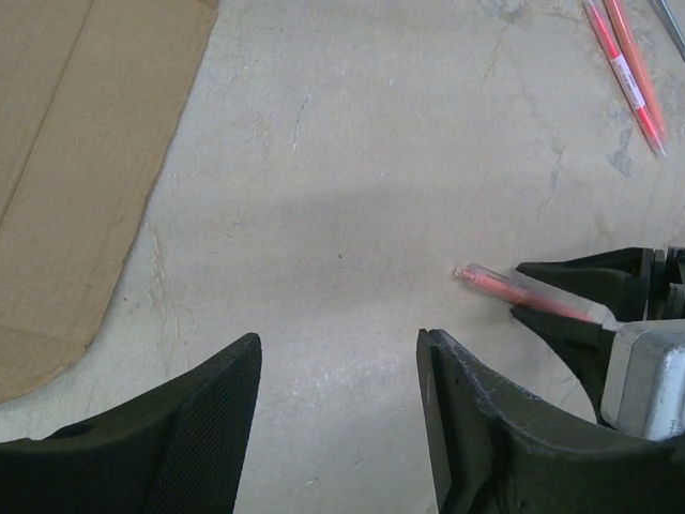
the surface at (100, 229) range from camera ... 8.7 in
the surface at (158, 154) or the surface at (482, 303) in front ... the surface at (158, 154)
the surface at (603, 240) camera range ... 14.4 in
